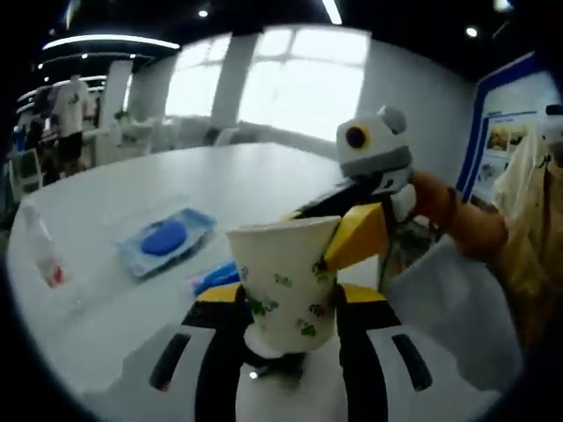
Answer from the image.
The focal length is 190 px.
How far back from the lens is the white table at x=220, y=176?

The camera is 0.721 meters from the white table at x=220, y=176.

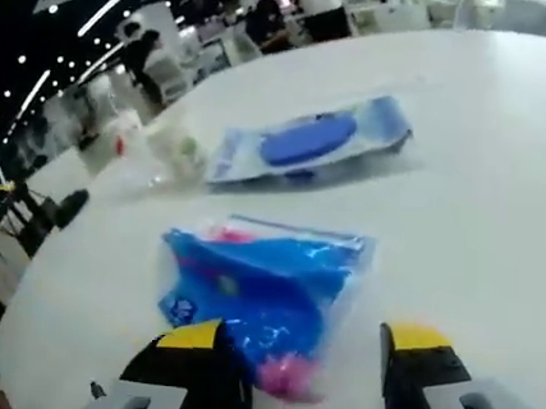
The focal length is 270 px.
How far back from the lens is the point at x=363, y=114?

The camera is 0.264 meters from the point at x=363, y=114.

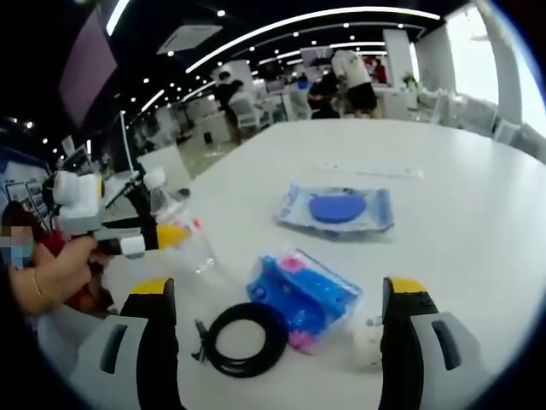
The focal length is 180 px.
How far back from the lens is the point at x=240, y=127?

The camera is 2.943 meters from the point at x=240, y=127.

